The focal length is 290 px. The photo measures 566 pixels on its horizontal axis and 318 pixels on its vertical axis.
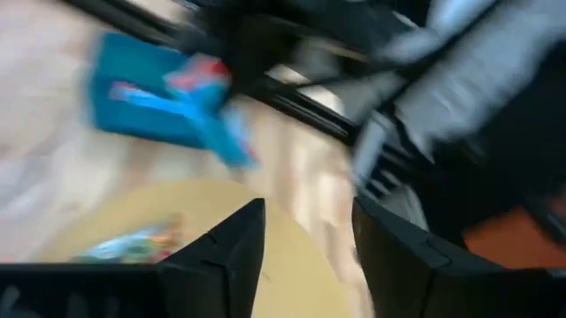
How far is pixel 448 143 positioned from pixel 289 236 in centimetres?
50.2

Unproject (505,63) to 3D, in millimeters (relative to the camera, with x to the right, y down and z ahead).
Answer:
(1565, -703, 2013)

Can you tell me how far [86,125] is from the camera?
35.8cm

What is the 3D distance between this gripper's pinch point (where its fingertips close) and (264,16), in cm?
14.1

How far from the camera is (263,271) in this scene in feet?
1.221

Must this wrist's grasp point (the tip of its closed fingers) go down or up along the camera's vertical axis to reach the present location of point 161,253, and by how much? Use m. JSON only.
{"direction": "down", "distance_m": 0.077}

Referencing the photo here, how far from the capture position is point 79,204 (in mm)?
304

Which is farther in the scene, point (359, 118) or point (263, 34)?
point (359, 118)

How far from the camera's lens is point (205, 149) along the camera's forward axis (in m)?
0.438

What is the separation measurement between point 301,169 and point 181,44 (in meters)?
0.314

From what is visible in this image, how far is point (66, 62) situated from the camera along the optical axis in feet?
1.301

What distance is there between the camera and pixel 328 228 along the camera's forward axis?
1.587 feet

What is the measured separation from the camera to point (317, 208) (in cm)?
49.6

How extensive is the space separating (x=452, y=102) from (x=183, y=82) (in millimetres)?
2571

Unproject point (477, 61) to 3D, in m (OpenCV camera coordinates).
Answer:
(1.469, -0.771, 2.169)

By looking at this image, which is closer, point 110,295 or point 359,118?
point 110,295

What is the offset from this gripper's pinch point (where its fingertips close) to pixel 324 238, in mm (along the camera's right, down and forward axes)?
(53, 105, 354)

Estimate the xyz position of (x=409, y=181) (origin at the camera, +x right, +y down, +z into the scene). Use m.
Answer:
(0.325, 0.051, 0.750)

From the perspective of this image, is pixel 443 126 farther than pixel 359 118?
Yes

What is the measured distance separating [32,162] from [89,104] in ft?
0.278

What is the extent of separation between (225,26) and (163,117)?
0.197m

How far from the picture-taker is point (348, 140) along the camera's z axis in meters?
0.667

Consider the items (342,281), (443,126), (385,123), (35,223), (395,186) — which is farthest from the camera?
(443,126)

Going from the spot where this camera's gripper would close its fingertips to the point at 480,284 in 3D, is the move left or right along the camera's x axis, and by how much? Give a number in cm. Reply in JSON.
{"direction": "right", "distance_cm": 2.1}

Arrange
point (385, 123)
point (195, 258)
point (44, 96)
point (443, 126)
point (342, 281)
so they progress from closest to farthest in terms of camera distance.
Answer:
point (195, 258)
point (44, 96)
point (342, 281)
point (385, 123)
point (443, 126)

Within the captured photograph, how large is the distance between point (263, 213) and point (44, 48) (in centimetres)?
47.1

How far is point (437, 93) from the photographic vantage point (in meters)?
2.414
